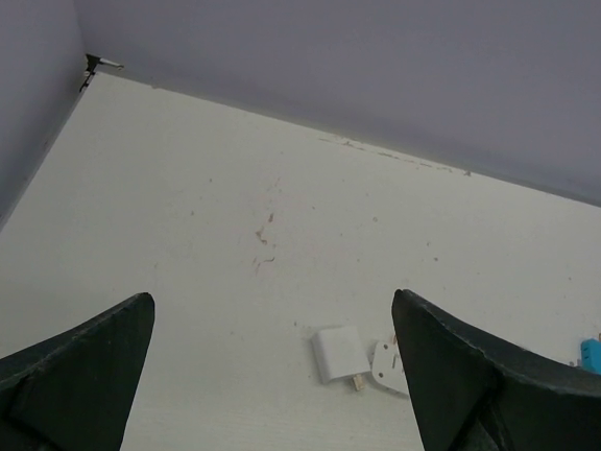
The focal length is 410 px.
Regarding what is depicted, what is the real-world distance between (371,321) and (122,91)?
0.506 meters

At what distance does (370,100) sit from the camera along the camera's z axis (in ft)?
2.250

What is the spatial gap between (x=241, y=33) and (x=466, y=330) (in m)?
0.612

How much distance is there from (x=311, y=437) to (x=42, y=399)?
1.325 ft

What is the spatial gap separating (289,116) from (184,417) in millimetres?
501

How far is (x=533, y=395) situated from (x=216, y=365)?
0.422 m

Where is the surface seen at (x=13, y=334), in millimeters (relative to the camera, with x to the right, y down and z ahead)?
(-293, 111, 407)

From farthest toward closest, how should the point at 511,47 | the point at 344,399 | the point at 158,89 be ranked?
the point at 158,89 → the point at 511,47 → the point at 344,399

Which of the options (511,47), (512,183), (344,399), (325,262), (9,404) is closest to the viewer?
(9,404)

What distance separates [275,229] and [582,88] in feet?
1.729

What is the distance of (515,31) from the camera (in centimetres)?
57.2

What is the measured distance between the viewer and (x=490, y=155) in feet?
2.487

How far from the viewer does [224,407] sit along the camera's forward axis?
1.390ft

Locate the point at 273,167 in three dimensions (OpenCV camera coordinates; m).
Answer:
(-0.041, -0.088, 0.623)

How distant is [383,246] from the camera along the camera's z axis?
1.956ft

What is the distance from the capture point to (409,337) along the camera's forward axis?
0.128 m

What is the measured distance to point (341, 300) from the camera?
1.740ft

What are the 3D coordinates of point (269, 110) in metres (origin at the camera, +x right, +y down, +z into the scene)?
(-0.053, -0.200, 0.708)

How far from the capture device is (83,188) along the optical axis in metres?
0.517

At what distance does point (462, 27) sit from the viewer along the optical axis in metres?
0.573

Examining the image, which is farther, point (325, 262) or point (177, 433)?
point (325, 262)

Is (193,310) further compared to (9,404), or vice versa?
(193,310)

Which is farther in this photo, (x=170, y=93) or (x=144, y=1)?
(x=170, y=93)
